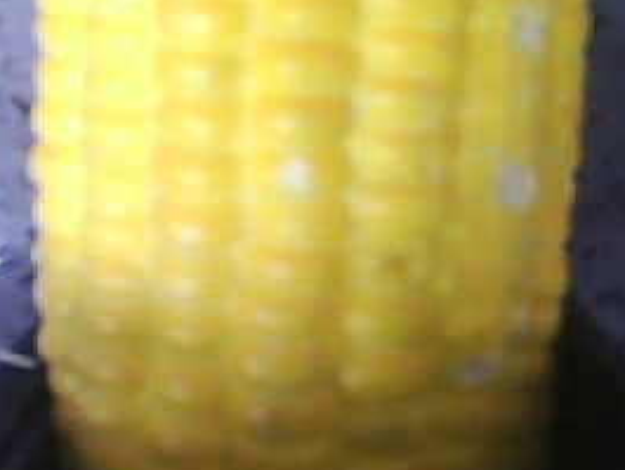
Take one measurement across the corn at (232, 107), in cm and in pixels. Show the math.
Real size: about 4.5 cm
Edge pixels: (39, 105), (579, 112)
Size in pixels = sqrt((579 - 39)^2 + (112 - 105)^2) = 540 px
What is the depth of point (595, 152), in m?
0.138
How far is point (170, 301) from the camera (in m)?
0.089
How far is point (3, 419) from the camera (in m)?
0.088
